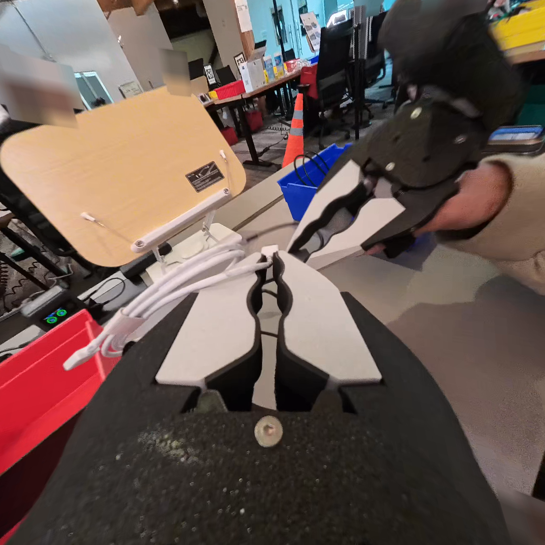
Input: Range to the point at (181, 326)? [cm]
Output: Maybe 7.9 cm.
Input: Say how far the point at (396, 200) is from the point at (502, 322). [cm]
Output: I'd say 23.6 cm.
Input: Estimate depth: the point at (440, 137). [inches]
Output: 6.3 in.
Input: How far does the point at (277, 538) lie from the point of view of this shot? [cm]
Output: It's about 3.6 cm away.
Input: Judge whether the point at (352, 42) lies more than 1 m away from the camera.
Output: yes
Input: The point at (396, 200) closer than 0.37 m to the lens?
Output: yes
